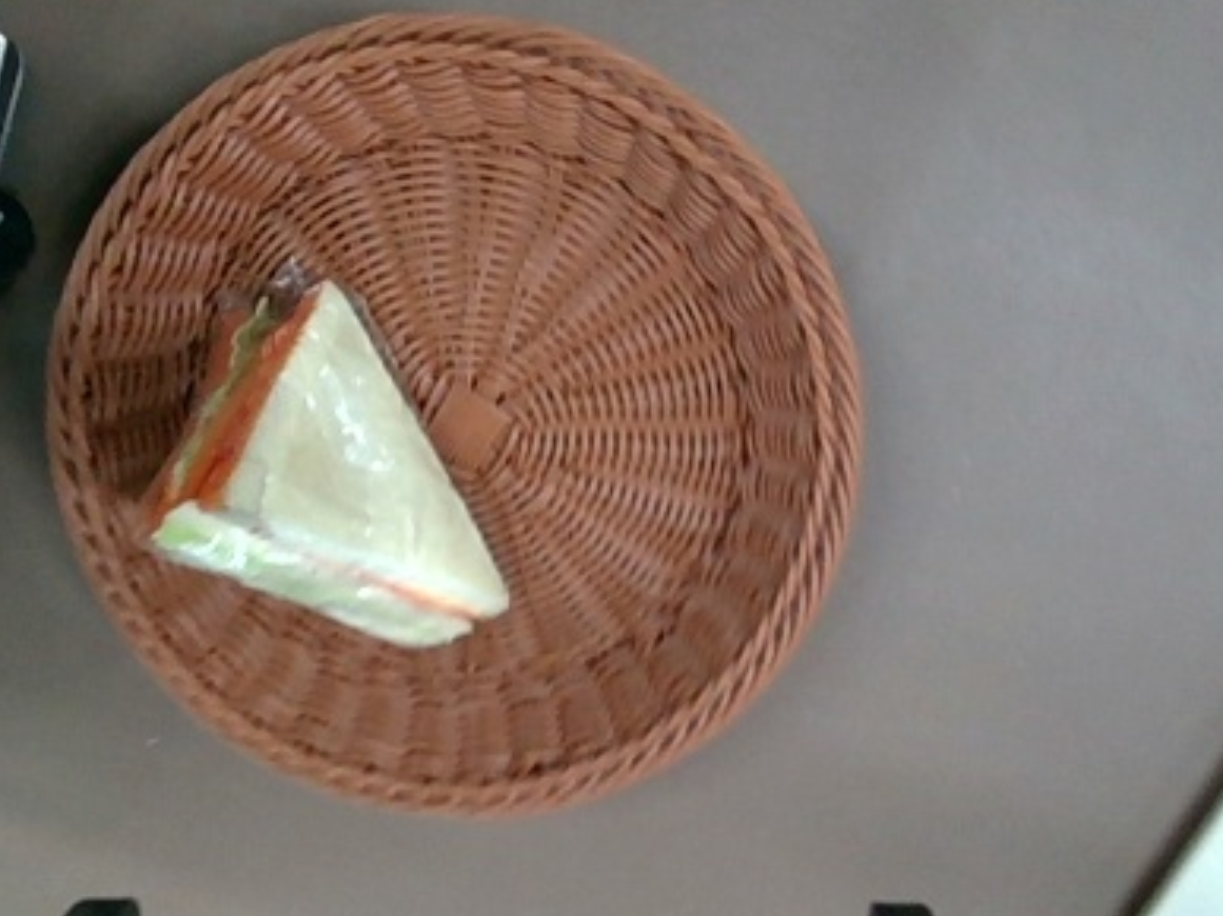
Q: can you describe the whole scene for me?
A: a round brown wicker basket sits on a plain grey surface, seen from above. inside it, toward the left, is a triangular sandwich in shiny clear wrapping. a few dark objects poke in at the left and bottom edges, and there's something pale in the bottom right corner.
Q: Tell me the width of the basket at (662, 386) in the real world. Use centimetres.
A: approx. 29.1 centimeters
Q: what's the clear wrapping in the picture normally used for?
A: it's normally used to keep food fresh and clean.
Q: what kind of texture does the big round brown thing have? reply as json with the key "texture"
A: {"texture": "woven wicker"}
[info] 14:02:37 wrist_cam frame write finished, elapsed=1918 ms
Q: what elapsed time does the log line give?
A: 1918 ms
